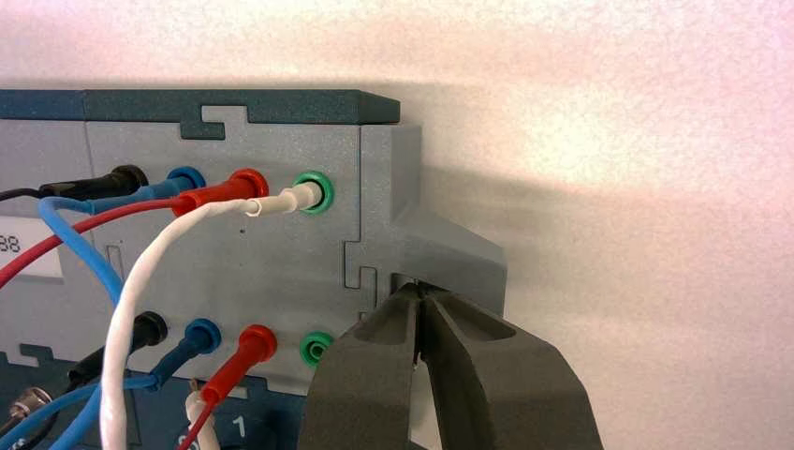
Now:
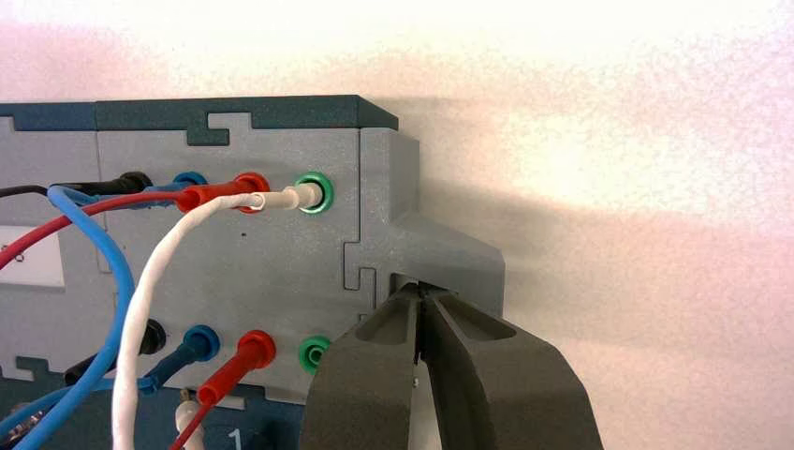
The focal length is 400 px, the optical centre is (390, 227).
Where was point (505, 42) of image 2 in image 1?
out of view
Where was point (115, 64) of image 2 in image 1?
out of view
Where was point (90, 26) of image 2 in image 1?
out of view
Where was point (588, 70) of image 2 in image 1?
out of view
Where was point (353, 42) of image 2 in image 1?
out of view
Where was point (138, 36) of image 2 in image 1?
out of view
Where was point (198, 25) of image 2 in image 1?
out of view
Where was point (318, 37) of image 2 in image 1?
out of view
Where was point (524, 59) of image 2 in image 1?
out of view
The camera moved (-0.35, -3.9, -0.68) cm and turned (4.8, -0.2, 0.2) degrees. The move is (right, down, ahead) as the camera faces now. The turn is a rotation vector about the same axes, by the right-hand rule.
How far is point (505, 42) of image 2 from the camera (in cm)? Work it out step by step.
Same point in image 1: out of view, so can't triangulate
Depth by eye ≈ 19.3 cm
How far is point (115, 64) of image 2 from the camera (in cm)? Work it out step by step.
Same point in image 1: out of view, so can't triangulate
Depth by eye ≈ 23.4 cm
